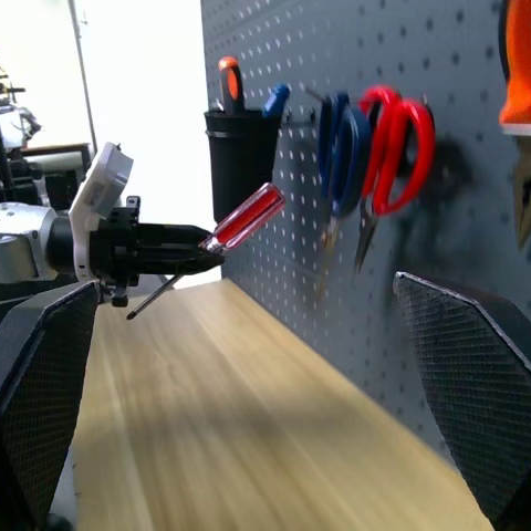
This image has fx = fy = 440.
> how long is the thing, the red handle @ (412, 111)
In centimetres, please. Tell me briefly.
Looks like 7cm.
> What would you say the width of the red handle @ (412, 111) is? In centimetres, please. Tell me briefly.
Maybe 3cm.
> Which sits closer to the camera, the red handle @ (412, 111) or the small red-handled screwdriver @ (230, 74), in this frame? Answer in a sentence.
The red handle sits closer.
